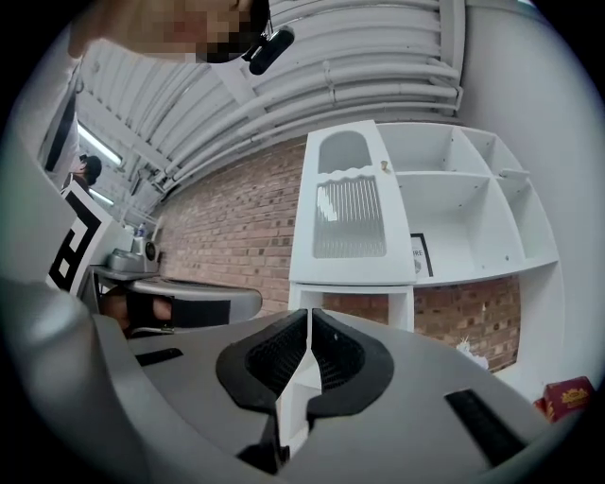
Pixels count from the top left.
pixel of the cabinet door: 350,213
the small knob camera depth: 37 centimeters.
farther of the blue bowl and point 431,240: Not in this picture.
